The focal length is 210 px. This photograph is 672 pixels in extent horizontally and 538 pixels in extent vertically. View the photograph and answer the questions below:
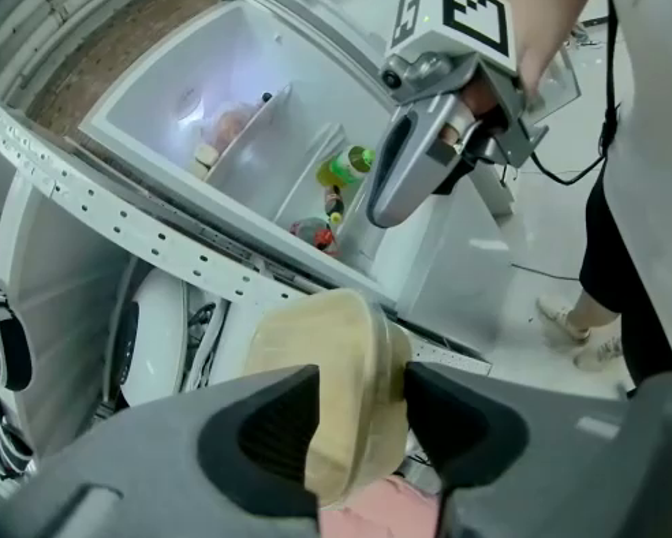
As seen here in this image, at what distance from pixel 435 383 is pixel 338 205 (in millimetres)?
598

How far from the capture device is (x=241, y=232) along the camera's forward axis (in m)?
0.397

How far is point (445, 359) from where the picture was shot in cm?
55.8

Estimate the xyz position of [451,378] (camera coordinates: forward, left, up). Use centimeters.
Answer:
(6.3, -4.1, -4.1)

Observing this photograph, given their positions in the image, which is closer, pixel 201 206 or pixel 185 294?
pixel 201 206

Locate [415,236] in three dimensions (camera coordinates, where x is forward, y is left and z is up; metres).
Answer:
(0.566, -0.231, 0.095)

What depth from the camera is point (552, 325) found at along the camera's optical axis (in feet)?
1.900

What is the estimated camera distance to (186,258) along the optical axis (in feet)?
0.787

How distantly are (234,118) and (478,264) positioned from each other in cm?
87.9

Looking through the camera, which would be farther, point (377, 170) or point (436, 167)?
point (377, 170)

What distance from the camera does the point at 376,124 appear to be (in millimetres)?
526

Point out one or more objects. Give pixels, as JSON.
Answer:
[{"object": "container", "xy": [344, 387]}]

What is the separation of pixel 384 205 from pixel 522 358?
1019mm

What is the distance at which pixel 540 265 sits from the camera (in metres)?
0.712

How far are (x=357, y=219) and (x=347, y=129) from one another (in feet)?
0.981

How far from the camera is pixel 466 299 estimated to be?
631mm

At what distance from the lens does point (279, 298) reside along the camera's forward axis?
0.981 feet

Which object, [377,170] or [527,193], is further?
[527,193]
